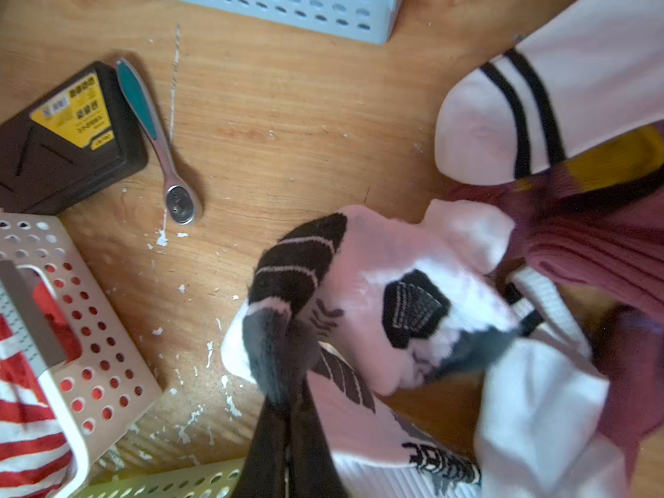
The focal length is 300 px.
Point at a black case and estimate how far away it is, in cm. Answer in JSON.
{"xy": [22, 171], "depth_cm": 27.9}
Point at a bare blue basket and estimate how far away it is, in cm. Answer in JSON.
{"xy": [344, 0], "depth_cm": 17.5}
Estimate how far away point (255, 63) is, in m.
0.241
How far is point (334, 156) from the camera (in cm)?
22.4
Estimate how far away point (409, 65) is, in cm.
21.0
